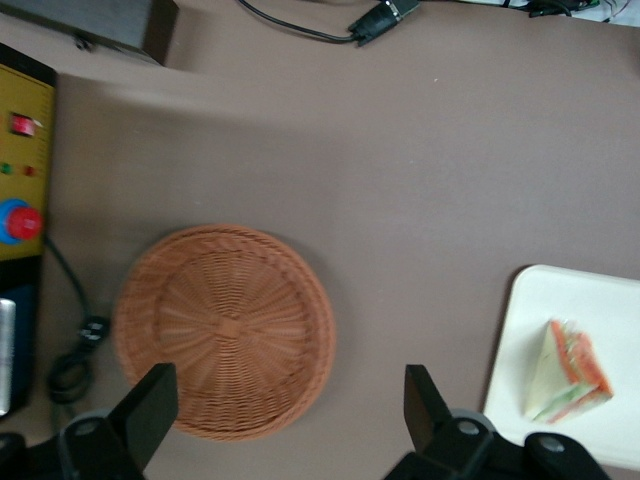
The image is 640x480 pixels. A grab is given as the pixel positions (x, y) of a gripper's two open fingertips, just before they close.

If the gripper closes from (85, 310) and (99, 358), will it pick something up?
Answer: Yes

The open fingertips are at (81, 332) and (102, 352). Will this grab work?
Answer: Yes

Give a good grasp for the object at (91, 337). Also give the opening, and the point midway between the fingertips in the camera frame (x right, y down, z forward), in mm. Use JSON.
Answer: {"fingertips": [[71, 344], [101, 378]], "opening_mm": 66, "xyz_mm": [-347, 171, 566]}

